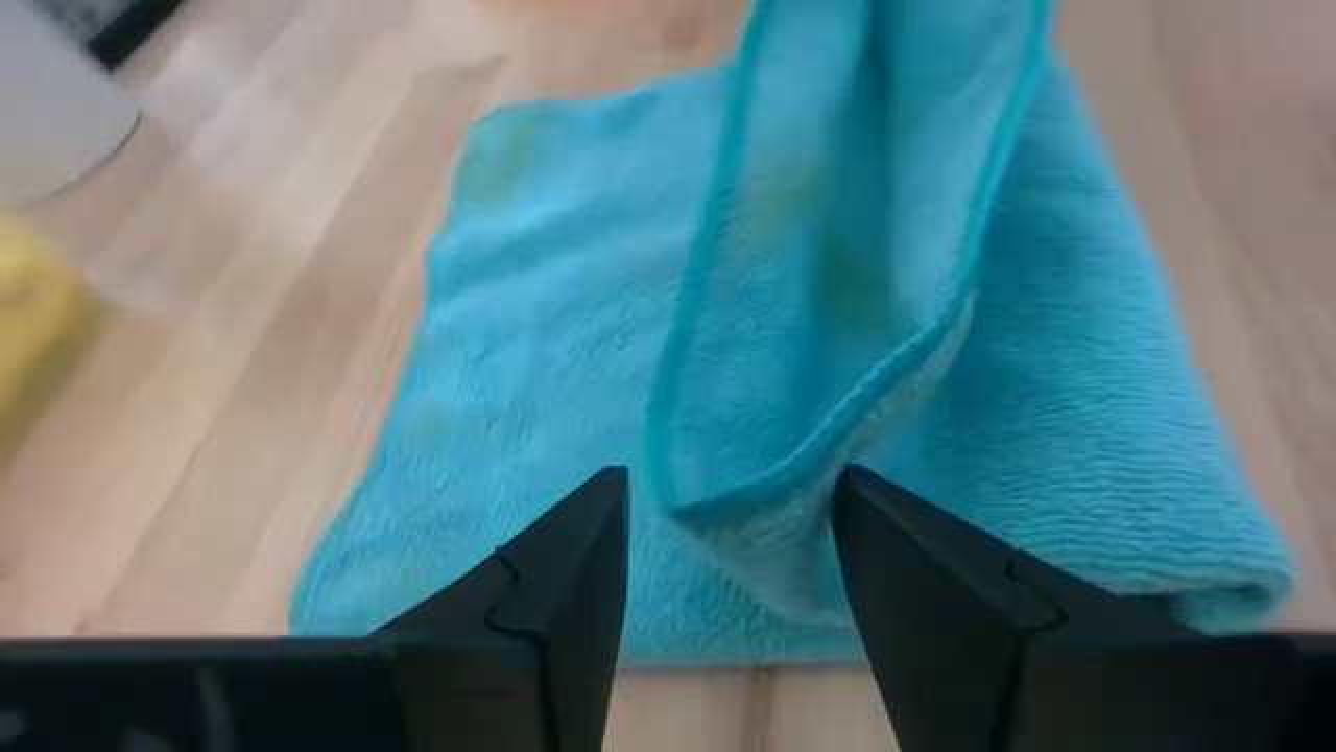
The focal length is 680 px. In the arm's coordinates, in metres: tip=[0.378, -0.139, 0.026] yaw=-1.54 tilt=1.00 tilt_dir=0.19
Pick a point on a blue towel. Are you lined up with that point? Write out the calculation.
Blue towel: pixel (790, 262)
Spot straight below the gripper: (740, 510)
Offset right in the picture ≈ 0.014 m
Offset up in the picture ≈ 0.069 m
Picture right, in the arm's axes = (cos(yaw), sin(yaw)) = (cos(-1.54), sin(-1.54)) = (0.031, -1.000)
Picture up, in the arm's axes = (-sin(yaw), cos(yaw)) = (1.000, 0.031)
Move = offset right × picture right + offset up × picture up = 0.014 × (0.031, -1.000) + 0.069 × (1.000, 0.031) = (0.069, -0.012) m
Goal = tip + move = (0.378, -0.139) + (0.069, -0.012) = (0.447, -0.151) m
Distance to move = √(0.069² + (-0.012)²) = 0.070 m
Lined up (within 0.02 m)? 0.070 ≥ 0.02, so no
